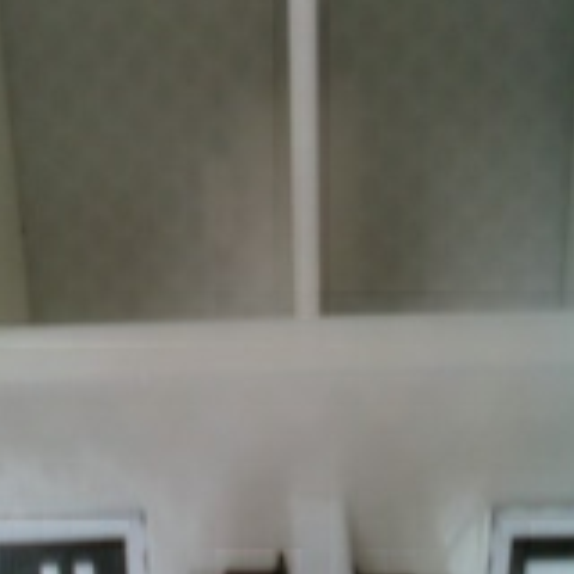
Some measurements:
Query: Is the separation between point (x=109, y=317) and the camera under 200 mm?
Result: yes
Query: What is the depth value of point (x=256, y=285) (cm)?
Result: approx. 13.2 cm
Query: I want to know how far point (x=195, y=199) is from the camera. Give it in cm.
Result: approx. 12.8 cm
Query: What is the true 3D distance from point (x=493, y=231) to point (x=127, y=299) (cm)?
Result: approx. 8.5 cm
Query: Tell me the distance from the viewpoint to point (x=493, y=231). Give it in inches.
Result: approx. 5.1 in
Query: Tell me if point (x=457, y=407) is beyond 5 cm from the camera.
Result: yes
